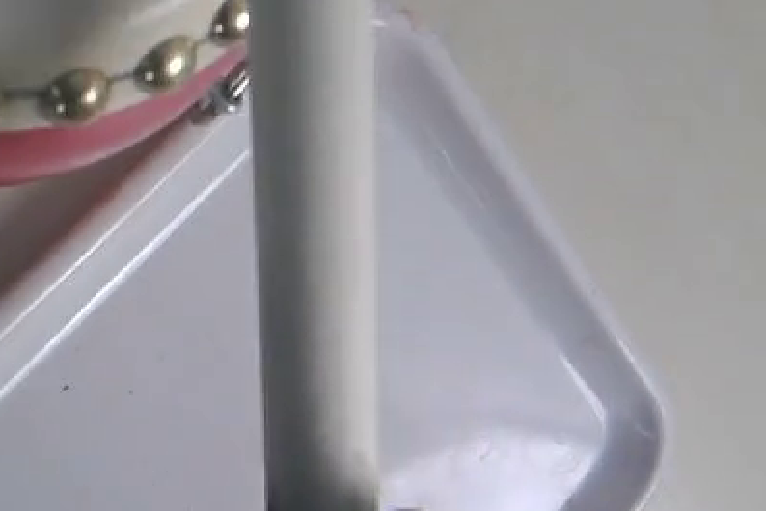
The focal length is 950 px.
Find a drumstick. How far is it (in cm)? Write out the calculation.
Position in the image: (313, 62)
Edge pixels: (263, 363), (375, 361)
Size in pixels = √((375 − 263)² + (363 − 361)²) = 112 px
Actual size ≈ 1.2 cm
Depth = focal length × actual size ÷ size in pixels = 950 × 1.2 ÷ 112 = 10.2 cm
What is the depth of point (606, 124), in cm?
30.2
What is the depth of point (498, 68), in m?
0.281
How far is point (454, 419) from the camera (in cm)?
28.8
